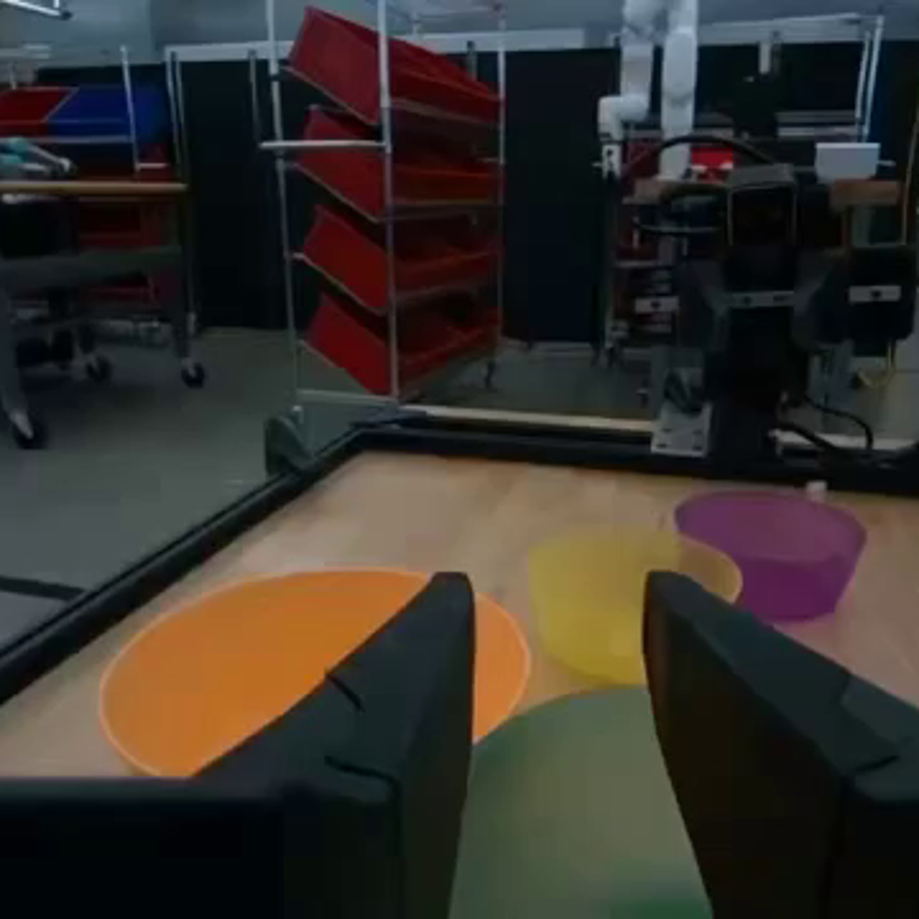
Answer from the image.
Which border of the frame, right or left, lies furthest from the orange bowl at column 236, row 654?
Right.
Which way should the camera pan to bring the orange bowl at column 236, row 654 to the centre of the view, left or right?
Left.
